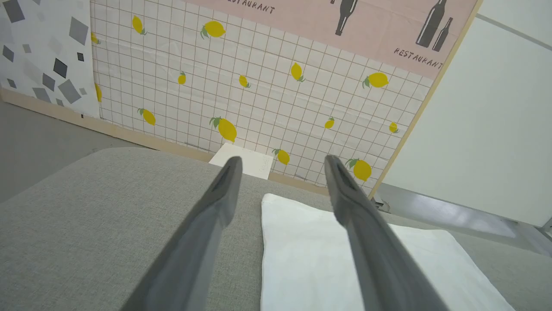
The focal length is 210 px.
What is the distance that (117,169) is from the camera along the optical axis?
331 mm

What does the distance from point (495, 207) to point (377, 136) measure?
36.91 inches

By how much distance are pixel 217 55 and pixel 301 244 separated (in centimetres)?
72.5

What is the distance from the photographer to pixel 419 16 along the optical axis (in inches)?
26.12

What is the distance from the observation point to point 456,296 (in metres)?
0.263

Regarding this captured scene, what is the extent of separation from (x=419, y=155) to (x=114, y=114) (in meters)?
1.446

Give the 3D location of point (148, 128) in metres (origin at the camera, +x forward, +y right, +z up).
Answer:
(0.952, -0.574, 0.084)

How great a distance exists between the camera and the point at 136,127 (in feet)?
3.133

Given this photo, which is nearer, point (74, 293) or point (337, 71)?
point (74, 293)

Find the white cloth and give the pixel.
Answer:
(311,258)

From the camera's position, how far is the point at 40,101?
3.133ft

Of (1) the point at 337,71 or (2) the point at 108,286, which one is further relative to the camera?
(1) the point at 337,71

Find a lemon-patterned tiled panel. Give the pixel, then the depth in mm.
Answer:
[241,86], 818 mm

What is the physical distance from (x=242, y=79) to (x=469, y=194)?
130.4 cm

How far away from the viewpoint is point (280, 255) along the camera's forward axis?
10.06 inches

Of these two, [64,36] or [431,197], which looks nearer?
[64,36]

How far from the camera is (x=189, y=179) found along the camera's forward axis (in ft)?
1.157

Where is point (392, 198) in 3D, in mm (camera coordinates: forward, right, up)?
(1158, 648, -280)

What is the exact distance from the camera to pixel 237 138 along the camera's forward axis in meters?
0.918
